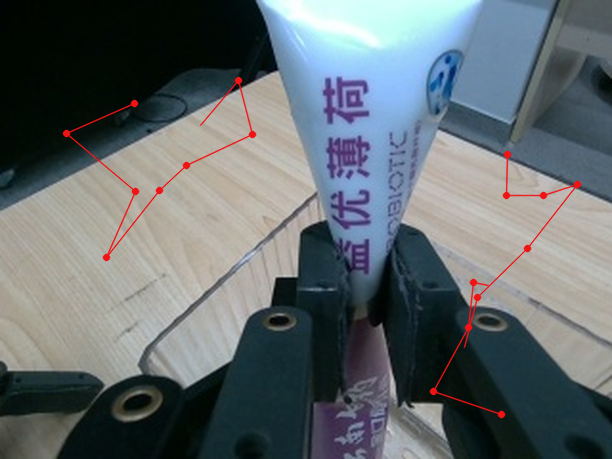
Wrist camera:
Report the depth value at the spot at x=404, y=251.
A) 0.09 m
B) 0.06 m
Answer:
A
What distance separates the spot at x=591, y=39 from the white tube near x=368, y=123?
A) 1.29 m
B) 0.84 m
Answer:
A
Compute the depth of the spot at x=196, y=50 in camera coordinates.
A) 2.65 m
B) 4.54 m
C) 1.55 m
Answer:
C
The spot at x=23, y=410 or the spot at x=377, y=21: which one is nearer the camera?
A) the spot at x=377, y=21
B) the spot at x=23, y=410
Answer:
A
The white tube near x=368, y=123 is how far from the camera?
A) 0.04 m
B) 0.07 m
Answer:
B
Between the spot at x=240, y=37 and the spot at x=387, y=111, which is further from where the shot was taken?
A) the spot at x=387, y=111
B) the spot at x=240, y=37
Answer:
B
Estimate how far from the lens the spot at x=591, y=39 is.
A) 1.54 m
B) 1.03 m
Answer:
B
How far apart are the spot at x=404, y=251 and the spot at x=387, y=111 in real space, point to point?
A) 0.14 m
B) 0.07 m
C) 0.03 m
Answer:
C
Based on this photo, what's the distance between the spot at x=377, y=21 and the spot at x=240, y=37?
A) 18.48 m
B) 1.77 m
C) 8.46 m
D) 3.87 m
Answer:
B
